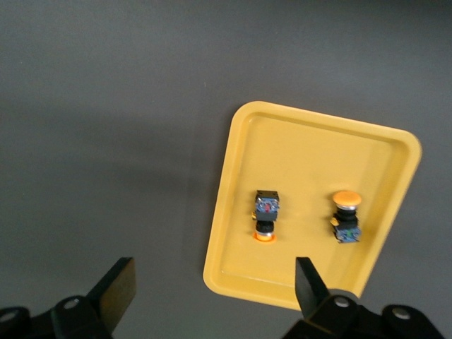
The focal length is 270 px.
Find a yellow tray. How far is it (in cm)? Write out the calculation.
Location: (304, 155)
Edge pixels: (218, 193), (390, 227)
Size in pixels = sqrt((390 - 218)^2 + (227 - 193)^2) = 175 px
True size ≈ 26.5 cm
Depth = focal length * true size / size in pixels = 270 * 26.5 / 175 = 40.9 cm
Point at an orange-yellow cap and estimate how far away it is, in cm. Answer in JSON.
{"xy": [344, 198], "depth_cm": 40.5}
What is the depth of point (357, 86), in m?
0.379
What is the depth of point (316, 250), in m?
0.464
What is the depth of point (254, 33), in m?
0.369
